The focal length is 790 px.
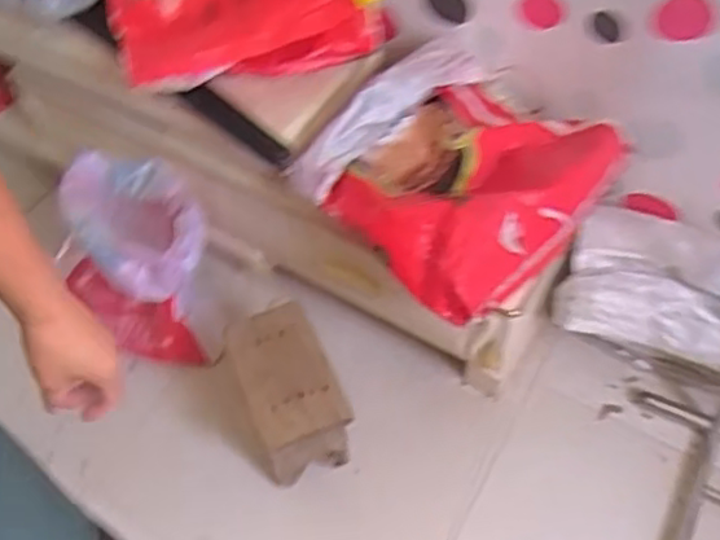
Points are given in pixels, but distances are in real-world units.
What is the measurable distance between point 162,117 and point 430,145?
1.584 ft

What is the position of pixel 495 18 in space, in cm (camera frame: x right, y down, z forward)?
(23.5, -44.1, 138.1)

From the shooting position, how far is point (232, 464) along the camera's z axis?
1378 millimetres

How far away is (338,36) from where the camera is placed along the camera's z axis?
126.2 centimetres

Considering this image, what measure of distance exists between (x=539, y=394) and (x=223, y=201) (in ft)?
2.217

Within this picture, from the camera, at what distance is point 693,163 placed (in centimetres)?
140.7

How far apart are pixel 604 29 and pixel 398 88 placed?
0.355 m

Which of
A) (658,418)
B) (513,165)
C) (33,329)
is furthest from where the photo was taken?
(658,418)

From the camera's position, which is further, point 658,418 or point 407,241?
point 658,418

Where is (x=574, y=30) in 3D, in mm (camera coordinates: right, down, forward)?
(354, -400, 1324)

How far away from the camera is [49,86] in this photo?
1.534 m

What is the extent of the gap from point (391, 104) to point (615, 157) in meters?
0.355

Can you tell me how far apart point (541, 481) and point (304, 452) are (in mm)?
396

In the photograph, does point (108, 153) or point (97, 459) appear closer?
point (97, 459)

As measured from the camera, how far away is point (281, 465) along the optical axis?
137.2cm

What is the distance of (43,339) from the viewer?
604 mm

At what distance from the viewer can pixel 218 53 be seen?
3.925 feet

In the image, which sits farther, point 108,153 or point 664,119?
point 108,153

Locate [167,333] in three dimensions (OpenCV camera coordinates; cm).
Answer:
(-36.9, 12.1, 149.3)

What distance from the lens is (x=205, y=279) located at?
160.2 centimetres

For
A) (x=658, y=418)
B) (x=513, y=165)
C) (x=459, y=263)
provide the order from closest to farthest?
(x=459, y=263), (x=513, y=165), (x=658, y=418)

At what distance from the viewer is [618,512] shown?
1.350m

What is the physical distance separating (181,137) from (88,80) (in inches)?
9.13
